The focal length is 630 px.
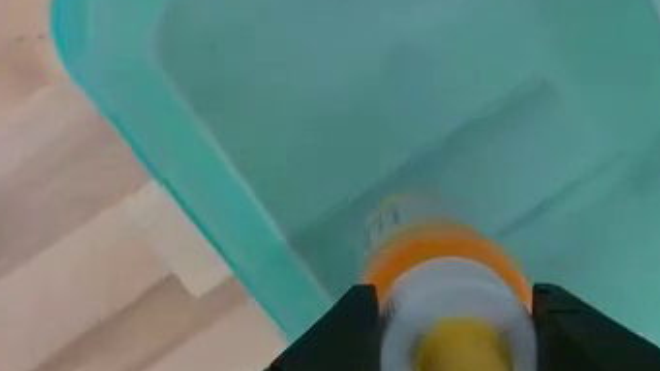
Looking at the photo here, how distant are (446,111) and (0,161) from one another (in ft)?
0.495

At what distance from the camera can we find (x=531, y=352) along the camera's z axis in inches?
3.79

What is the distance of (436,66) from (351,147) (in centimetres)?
4.3

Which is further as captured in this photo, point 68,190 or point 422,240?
point 68,190

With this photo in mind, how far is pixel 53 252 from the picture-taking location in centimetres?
22.5

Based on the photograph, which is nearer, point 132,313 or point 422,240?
point 422,240

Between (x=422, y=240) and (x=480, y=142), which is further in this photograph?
(x=480, y=142)

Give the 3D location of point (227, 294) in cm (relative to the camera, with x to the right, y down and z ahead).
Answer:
(-3.7, 4.0, 23.5)

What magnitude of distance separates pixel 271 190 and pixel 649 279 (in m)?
0.163

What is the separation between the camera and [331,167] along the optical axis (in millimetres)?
230

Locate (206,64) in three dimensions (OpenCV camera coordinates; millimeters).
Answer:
(-40, -40, 219)

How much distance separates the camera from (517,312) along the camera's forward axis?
96 millimetres

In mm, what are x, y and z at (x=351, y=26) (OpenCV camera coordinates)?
(8, -55, 222)

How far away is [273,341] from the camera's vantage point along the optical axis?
0.240m

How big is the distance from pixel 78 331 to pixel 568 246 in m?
0.187

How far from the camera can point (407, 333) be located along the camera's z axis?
9.7 cm

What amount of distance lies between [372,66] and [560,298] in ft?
0.470

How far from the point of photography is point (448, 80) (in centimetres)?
22.8

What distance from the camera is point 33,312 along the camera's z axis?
228 mm

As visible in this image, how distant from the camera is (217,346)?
23.8 centimetres

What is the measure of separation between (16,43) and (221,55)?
6.2 centimetres
